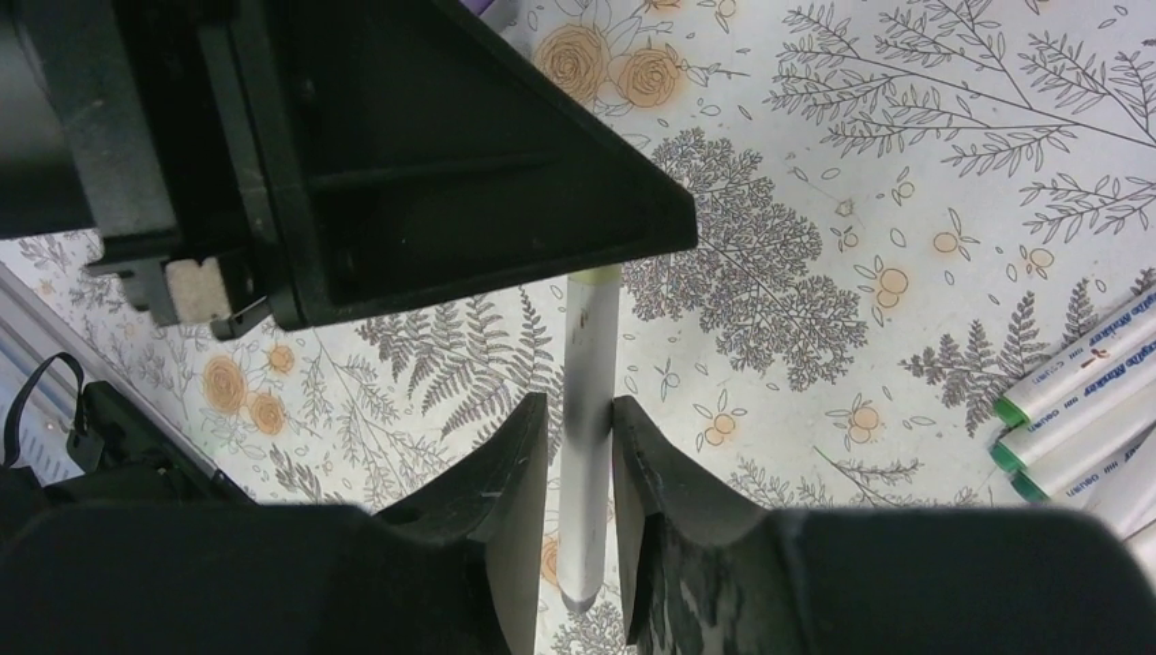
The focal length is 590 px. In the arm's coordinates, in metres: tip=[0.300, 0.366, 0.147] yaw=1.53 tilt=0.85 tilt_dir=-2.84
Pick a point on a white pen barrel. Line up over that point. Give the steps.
White pen barrel: pixel (592, 289)
Where the gripper would land: (580, 406)
Error right in the image ≈ 0.005 m
Error up in the image ≈ 0.029 m
Image right, in the arm's axes = (cos(yaw), sin(yaw)) = (cos(1.53), sin(1.53)) = (0.041, 0.999)
Image up, in the arm's axes = (-sin(yaw), cos(yaw)) = (-0.999, 0.041)
Move = error right × image right + error up × image up = 0.005 × (0.041, 0.999) + 0.029 × (-0.999, 0.041) = (-0.029, 0.006) m
New position = tip + move = (0.300, 0.366) + (-0.029, 0.006) = (0.271, 0.372) m
Length of the move = √((-0.029)² + 0.006²) = 0.030 m
Lined up to begin with (within 0.02 m)? 0.030 ≥ 0.02, so no
